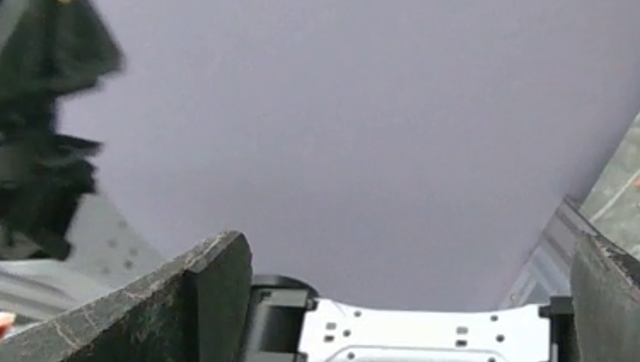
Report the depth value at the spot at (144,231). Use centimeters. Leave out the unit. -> 79.1
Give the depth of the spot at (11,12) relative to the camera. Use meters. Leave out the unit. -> 0.271
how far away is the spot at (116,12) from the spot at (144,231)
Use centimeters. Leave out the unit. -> 22.1
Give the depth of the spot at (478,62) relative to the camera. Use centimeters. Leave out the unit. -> 75.8
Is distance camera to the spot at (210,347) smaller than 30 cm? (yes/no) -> Yes.
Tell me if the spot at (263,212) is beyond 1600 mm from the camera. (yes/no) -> No.
